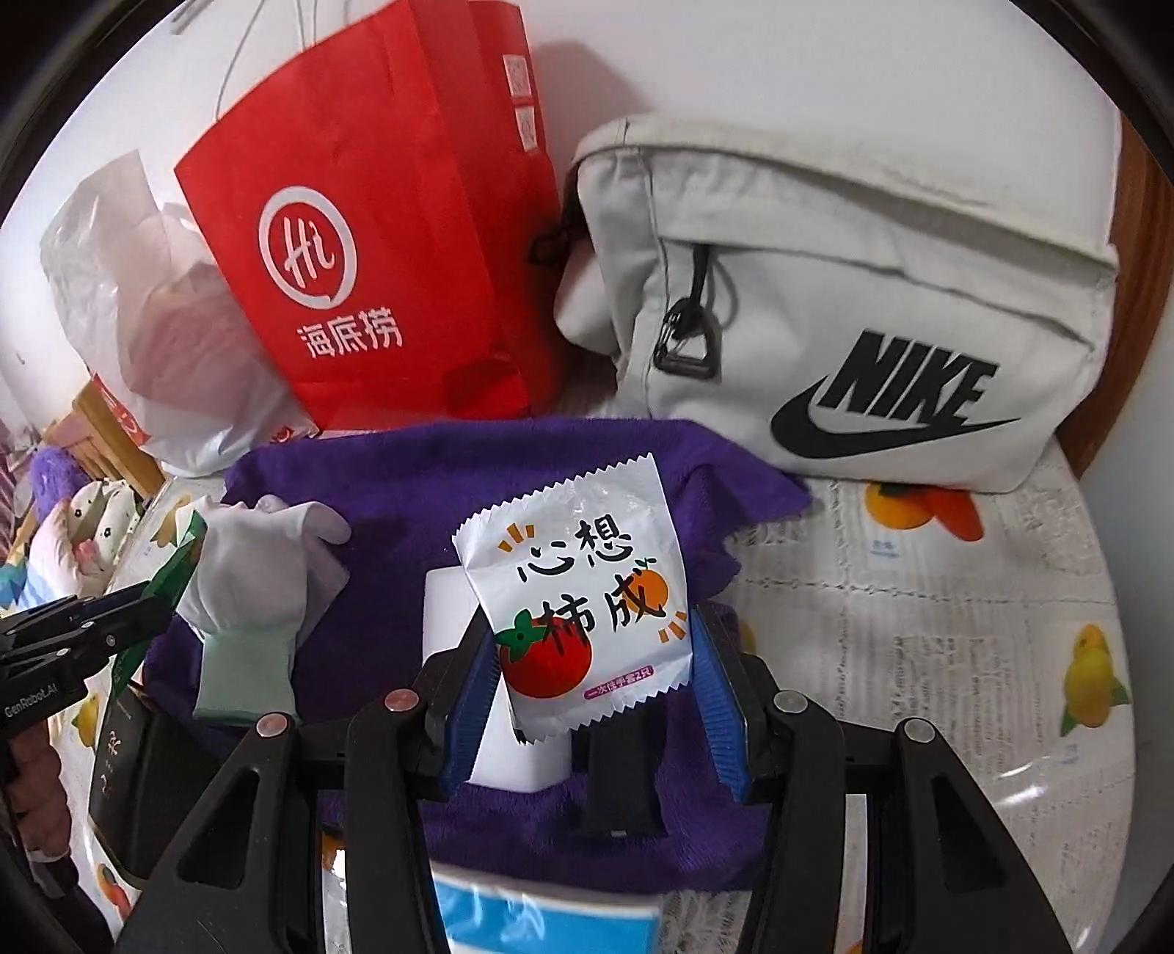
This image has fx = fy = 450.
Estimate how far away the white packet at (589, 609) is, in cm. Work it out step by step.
True size ≈ 6.0 cm
Endpoints: (549, 486), (622, 711)
Apparent size = sqrt((622 - 549)^2 + (711 - 486)^2) = 237 px
Depth = focal length * true size / apparent size = 450 * 6.0 / 237 = 11.4 cm
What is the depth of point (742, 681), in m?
0.08
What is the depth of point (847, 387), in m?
0.18
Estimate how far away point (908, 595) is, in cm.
18.2
